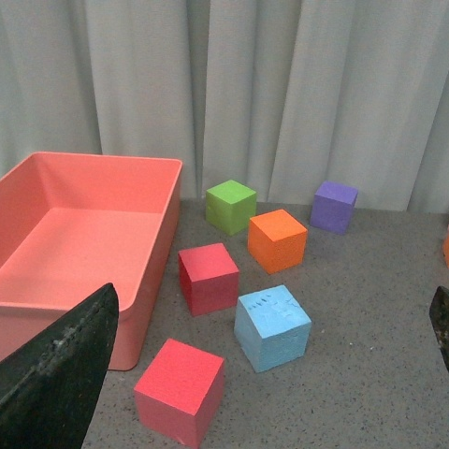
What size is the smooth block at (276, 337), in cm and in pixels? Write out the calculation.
True size ≈ 8.2 cm
Edges: (259, 292), (286, 362)
Size in pixels = √((286 - 259)² + (362 - 292)²) = 75 px
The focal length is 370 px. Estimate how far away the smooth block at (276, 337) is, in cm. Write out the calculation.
Depth = focal length · true size / size in pixels = 370 · 8.2 / 75 = 40.5 cm
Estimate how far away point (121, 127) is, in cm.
64.7
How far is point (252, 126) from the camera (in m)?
0.65
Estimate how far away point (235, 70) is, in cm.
57.1
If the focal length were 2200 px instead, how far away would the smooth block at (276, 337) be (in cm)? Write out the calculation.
Depth = focal length · true size / size in pixels = 2200 · 8.2 / 75 = 240.5 cm
